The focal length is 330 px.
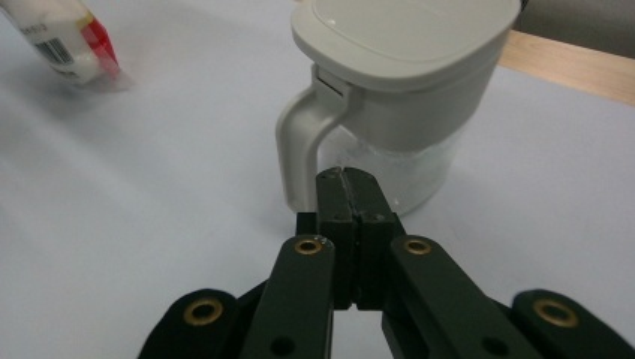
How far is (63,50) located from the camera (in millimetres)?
254

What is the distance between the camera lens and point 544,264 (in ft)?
0.585

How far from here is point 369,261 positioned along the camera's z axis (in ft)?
0.269

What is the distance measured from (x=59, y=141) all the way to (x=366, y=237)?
0.292 meters

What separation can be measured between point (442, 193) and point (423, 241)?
146 mm

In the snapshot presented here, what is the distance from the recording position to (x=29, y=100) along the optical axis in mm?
297

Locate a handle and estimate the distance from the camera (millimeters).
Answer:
(300, 147), 144 millimeters

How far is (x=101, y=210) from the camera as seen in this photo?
0.222m

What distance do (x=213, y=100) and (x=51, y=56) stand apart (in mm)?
127

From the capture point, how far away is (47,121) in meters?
0.278

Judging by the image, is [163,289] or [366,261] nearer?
[366,261]

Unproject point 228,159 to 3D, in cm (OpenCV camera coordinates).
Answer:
(-6.5, -1.5, 24.0)

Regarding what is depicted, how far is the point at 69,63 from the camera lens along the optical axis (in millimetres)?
261

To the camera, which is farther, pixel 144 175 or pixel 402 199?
pixel 144 175

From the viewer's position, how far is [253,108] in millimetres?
270

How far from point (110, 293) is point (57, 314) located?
2.9 centimetres

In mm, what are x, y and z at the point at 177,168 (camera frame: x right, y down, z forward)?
(-102, -8, 238)

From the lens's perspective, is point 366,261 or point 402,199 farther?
point 402,199
